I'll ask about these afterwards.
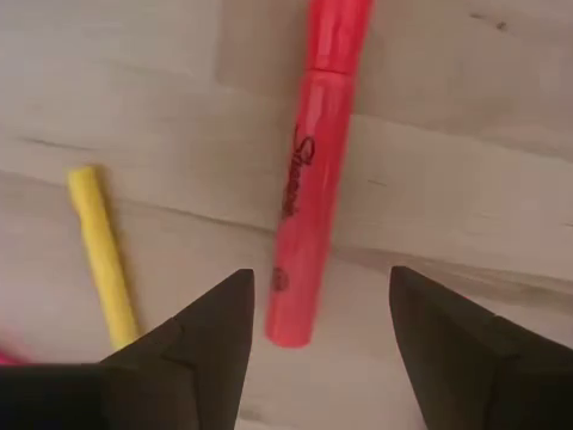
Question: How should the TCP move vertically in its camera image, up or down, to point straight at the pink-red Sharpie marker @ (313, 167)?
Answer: up

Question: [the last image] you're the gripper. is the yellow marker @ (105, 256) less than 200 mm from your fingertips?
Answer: Yep

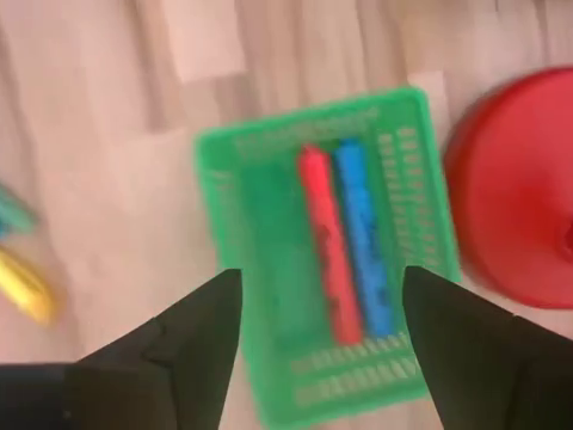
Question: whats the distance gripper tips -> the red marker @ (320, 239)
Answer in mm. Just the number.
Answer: 122

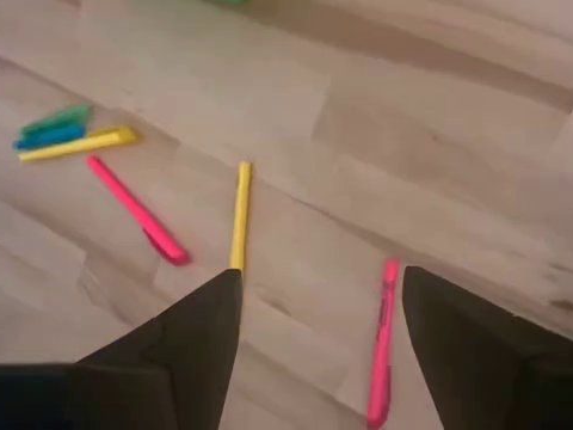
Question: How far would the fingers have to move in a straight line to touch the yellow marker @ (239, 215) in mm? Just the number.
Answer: 212

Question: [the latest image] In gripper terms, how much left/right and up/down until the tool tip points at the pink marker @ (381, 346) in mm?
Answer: 61 right, 140 down

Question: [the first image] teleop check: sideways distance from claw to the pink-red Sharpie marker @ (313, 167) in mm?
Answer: 3 left

